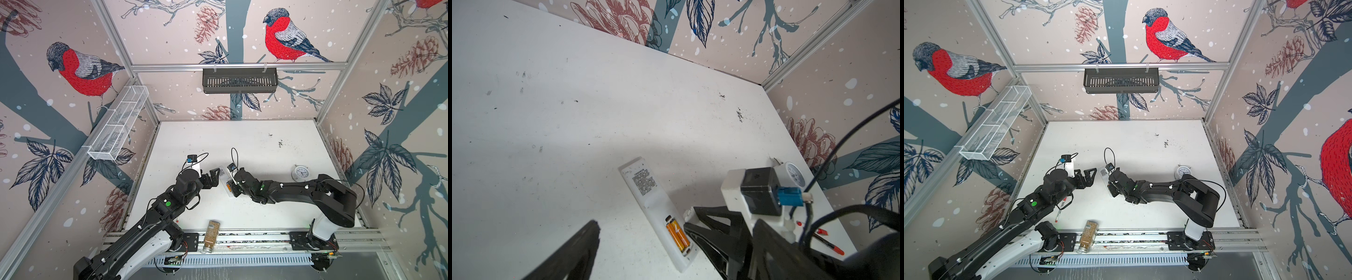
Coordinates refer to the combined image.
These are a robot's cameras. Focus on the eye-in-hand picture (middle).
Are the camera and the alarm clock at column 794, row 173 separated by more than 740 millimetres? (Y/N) N
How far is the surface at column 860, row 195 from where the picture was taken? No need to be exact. ~529 millimetres
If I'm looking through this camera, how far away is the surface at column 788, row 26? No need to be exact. ~608 millimetres
